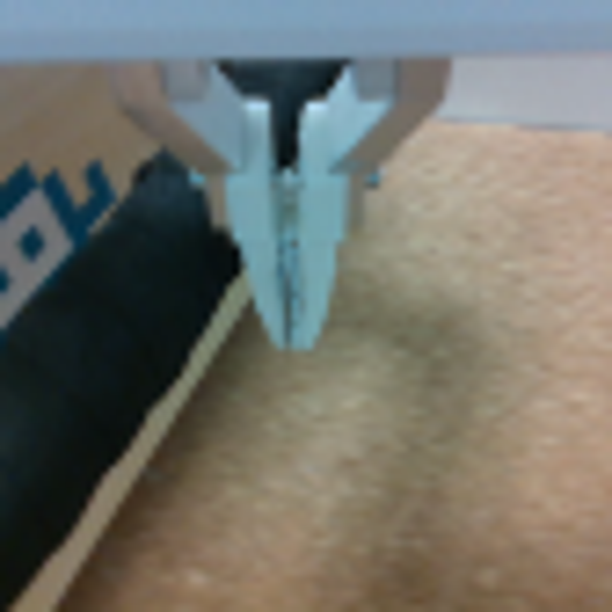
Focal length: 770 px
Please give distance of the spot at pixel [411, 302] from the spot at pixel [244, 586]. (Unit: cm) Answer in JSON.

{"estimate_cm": 14.7}

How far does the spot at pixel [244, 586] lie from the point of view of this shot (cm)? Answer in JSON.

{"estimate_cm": 27.5}

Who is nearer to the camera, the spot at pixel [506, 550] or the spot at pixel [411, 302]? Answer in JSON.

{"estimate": "spot at pixel [506, 550]"}

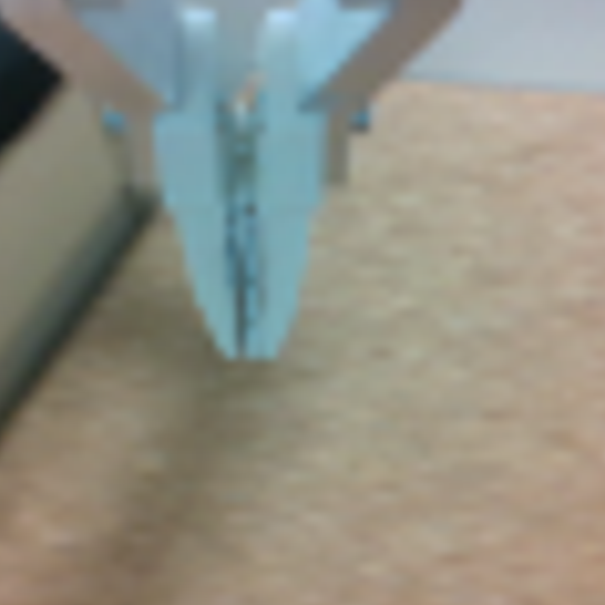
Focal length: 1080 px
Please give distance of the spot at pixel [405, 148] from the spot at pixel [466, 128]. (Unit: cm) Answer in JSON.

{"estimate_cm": 2.6}

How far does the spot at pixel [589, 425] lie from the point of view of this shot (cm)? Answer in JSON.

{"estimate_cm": 33.2}

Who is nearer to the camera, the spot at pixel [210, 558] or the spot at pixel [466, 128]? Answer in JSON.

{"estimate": "spot at pixel [210, 558]"}

